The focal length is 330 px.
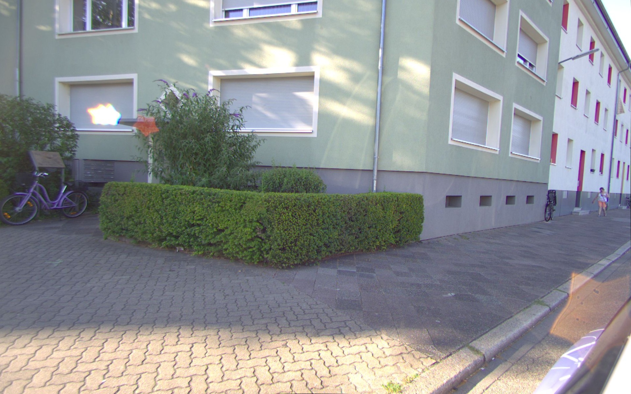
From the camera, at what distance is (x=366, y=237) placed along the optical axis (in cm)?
614

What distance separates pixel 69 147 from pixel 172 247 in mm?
5480

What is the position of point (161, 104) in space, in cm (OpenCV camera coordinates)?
(-262, -150, 571)

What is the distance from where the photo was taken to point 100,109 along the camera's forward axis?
10.5 m

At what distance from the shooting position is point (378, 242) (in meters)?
6.36

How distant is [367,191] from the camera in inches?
266

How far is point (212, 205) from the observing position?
4994 mm

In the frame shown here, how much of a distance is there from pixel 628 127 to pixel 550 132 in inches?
857

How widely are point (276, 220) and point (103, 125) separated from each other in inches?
342

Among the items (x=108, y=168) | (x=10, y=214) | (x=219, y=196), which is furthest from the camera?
(x=108, y=168)

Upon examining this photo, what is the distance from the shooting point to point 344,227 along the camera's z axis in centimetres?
564

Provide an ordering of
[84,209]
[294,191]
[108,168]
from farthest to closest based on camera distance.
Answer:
[108,168] → [84,209] → [294,191]

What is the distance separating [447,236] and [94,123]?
11231 millimetres

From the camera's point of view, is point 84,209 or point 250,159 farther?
point 84,209

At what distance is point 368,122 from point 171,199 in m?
4.84

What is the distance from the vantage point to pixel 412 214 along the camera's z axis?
22.9 ft

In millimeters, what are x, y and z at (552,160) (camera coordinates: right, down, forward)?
(10027, -1332, 13573)

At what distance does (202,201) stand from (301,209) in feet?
5.12

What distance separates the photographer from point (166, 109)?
6032mm

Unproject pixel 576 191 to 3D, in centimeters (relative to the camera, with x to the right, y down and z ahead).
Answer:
(1459, -10, 1791)

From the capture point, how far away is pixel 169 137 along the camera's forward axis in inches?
242

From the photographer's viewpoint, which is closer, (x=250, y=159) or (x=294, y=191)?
(x=294, y=191)

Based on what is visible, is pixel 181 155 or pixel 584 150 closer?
pixel 181 155
